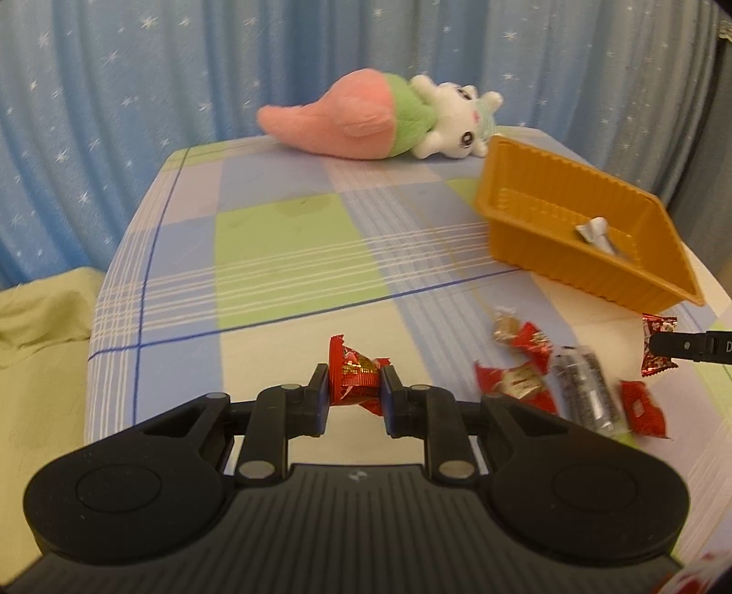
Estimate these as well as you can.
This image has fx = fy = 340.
I want to know how far the spot at pixel [154, 244] is from the camera.
roughly 34.1 centimetres

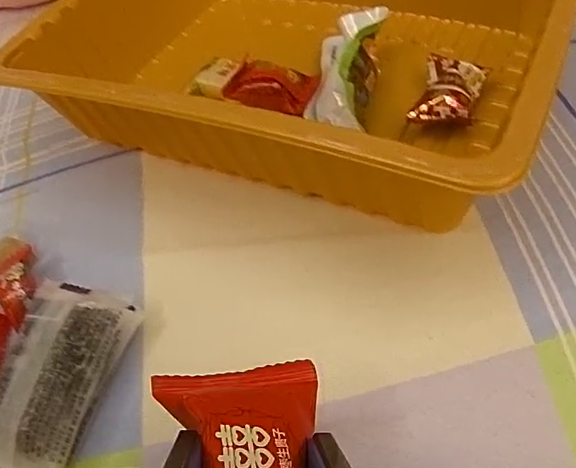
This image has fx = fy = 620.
I want to know how far the spot at pixel [53, 12] is from the camera.
roughly 33.1 centimetres

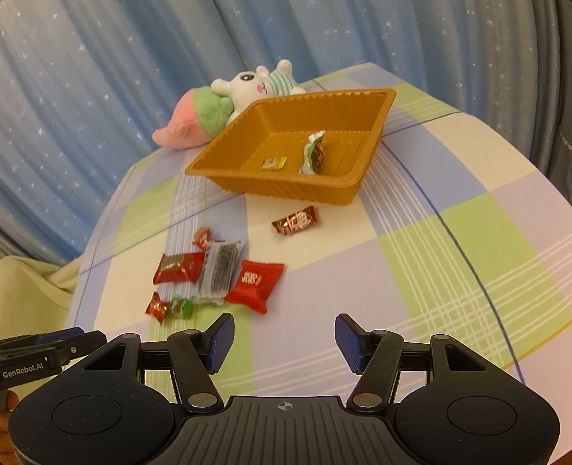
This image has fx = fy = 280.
I want to know how far the spot at pixel [387, 104] is from the camera.
roughly 32.9 centimetres

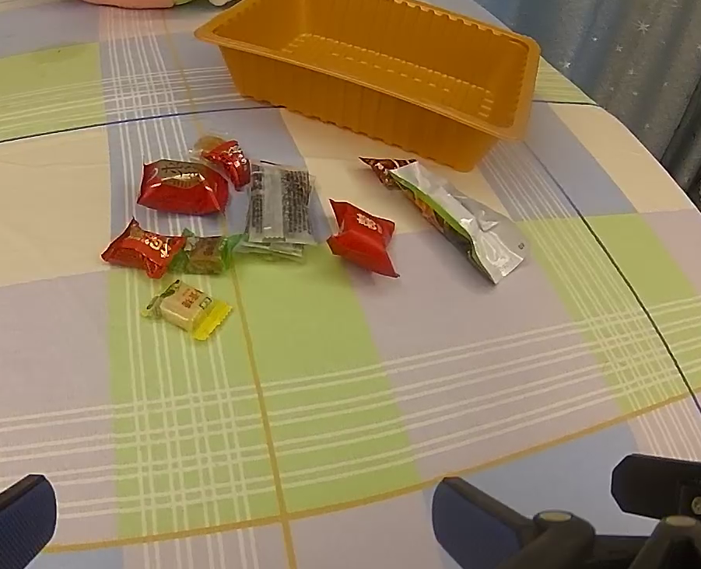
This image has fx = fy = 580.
I want to know how far the spot at pixel [155, 86] is from the camera.
roughly 49.8 centimetres

